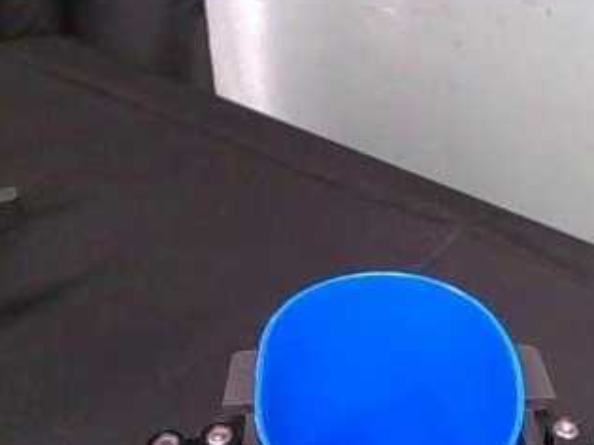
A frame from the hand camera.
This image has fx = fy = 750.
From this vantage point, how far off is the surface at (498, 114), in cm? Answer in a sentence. Looking through the camera, the surface at (498, 114) is about 77.2 centimetres away.
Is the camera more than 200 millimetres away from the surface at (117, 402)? Yes.
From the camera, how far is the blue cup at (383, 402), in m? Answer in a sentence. In this image, the depth of the blue cup at (383, 402) is roughly 0.200 metres.
